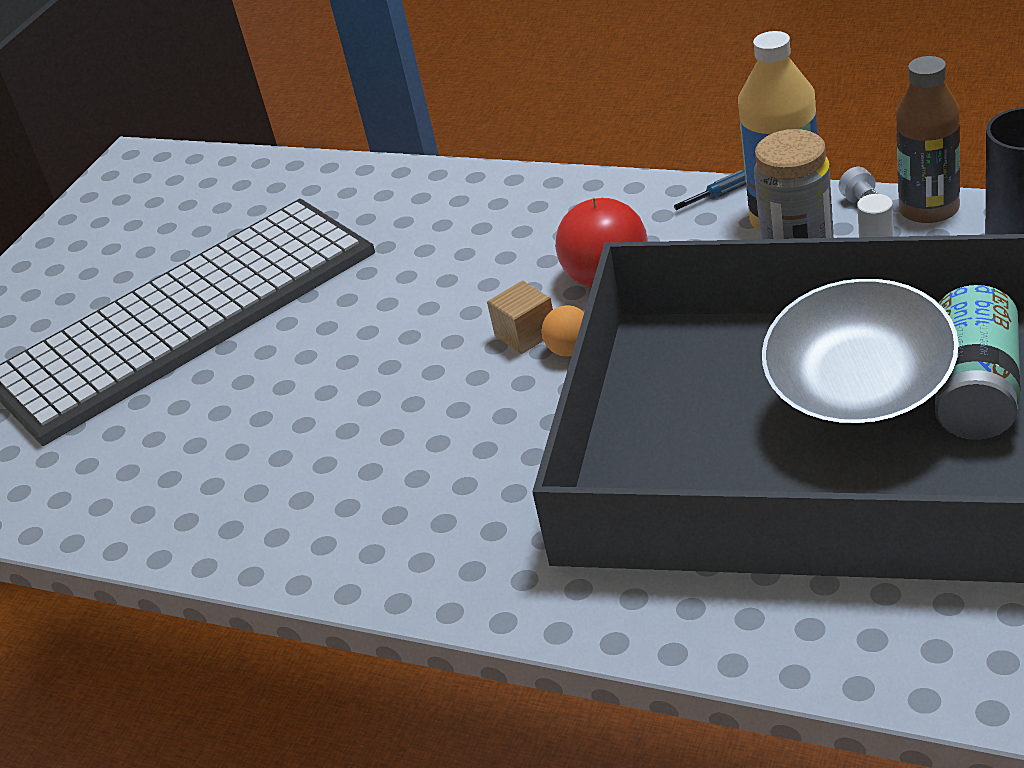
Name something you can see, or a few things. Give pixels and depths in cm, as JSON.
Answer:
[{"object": "bottle", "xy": [928, 144], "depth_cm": 136.2}, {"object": "jar", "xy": [793, 186], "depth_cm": 130.7}]

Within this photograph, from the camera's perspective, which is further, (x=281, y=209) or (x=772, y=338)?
(x=281, y=209)

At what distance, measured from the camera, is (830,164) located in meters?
2.853

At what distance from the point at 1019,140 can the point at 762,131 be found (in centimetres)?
21.2

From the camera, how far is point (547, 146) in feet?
10.078

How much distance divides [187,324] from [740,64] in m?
1.963

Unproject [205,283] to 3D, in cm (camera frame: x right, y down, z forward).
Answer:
(-28.8, -9.5, 151.1)

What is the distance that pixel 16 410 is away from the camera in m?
1.413

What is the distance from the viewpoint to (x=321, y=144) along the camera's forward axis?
323.2 centimetres

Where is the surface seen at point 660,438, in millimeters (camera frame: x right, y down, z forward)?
(116, 43, 1252)

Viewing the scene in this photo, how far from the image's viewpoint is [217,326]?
145.8 cm

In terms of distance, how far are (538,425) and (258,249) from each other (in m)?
0.396

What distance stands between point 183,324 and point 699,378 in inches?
19.03

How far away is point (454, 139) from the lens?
3.154 metres

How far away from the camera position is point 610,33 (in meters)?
3.380

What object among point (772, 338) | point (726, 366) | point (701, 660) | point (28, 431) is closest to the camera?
point (701, 660)

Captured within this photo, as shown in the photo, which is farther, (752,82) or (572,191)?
(572,191)

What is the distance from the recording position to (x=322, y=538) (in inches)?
48.68
